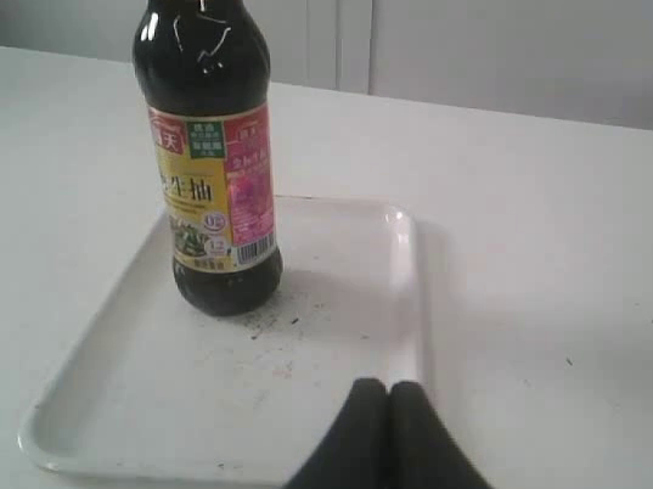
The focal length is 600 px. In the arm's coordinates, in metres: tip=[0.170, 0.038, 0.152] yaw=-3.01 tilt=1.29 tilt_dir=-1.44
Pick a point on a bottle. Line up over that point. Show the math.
Bottle: at (201, 57)
Where the gripper would land: below the image
Error right in the image ≈ -0.087 m
Error up in the image ≈ 0.213 m
Image right, in the arm's axes = (cos(yaw), sin(yaw)) = (cos(-3.01), sin(-3.01)) = (-0.991, -0.131)
Image up, in the arm's axes = (-sin(yaw), cos(yaw)) = (0.131, -0.991)
Move = error right × image right + error up × image up = -0.087 × (-0.991, -0.131) + 0.213 × (0.131, -0.991) = (0.114, -0.200) m
Goal = tip + move = (0.170, 0.038) + (0.114, -0.200) = (0.284, -0.162) m
Distance to move = √(0.114² + (-0.200)²) = 0.230 m
Lined up already (within 0.02 m)? 0.230 ≥ 0.02, so no
